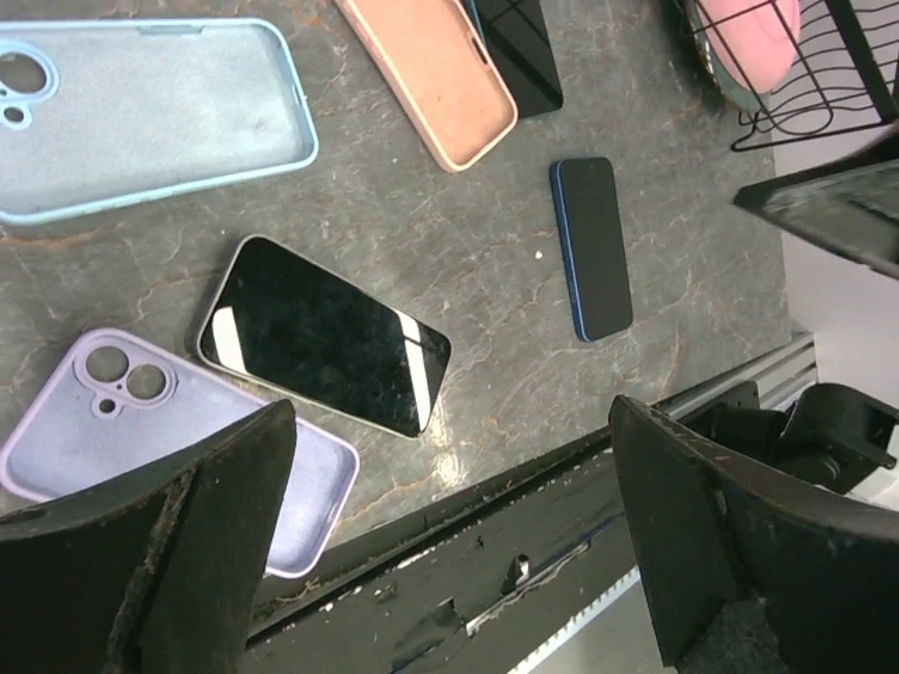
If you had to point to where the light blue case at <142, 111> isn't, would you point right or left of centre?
right
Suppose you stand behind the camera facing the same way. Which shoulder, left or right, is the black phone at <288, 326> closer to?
left
